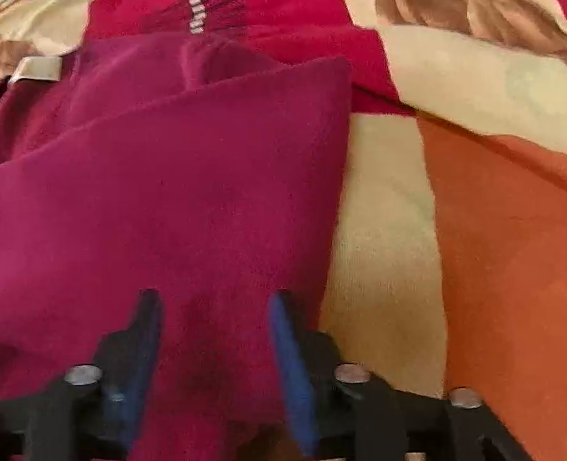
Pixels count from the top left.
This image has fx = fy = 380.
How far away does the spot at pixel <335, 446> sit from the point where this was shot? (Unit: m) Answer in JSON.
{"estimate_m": 0.071}

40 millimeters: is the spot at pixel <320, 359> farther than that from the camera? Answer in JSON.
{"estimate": true}

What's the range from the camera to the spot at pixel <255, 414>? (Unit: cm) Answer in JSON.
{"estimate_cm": 13.0}

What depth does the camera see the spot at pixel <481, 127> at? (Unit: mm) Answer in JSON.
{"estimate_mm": 178}

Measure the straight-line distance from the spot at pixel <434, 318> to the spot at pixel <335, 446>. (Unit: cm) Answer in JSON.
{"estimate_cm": 10.6}

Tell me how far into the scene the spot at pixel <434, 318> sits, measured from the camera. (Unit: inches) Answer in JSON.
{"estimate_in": 6.3}

